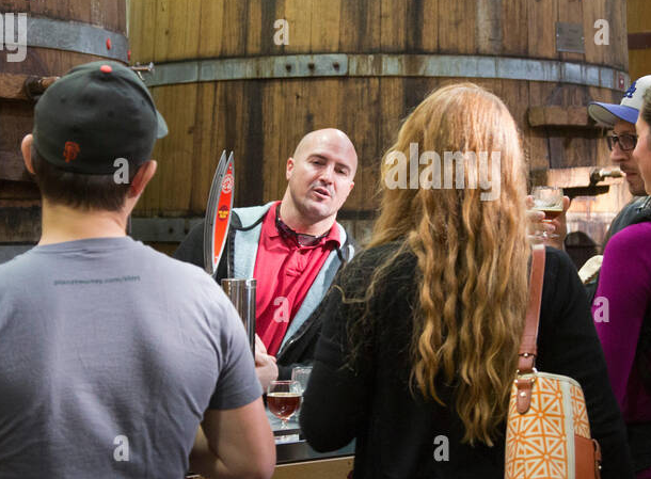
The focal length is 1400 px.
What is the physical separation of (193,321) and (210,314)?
0.04 meters

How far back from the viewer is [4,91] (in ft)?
12.8

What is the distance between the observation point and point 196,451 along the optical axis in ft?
7.06

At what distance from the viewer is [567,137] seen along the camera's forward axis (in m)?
4.60

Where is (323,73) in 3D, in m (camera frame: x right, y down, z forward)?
(0.00, -0.53, 4.45)

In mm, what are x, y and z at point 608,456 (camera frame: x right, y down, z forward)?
(456, 349, 2230)

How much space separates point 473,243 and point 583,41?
271cm

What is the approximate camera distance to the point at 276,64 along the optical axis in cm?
450

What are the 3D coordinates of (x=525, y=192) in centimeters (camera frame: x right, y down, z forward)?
(32, -7, 221)

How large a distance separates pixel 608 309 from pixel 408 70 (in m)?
2.11

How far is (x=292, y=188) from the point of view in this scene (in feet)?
12.8

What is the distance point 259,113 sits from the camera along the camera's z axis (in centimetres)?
453

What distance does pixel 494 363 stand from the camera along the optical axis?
2.09 m

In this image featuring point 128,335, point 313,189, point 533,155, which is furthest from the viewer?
point 533,155

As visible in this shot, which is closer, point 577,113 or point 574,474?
point 574,474

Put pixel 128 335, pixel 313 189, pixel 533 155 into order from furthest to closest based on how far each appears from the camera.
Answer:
pixel 533 155 > pixel 313 189 > pixel 128 335

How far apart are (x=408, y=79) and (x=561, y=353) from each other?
7.69 ft

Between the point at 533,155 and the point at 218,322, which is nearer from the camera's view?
the point at 218,322

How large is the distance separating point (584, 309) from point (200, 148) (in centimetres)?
263

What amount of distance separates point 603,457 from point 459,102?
24.2 inches

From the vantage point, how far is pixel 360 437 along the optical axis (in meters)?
2.20

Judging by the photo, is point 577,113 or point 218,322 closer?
point 218,322

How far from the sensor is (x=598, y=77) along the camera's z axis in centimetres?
470
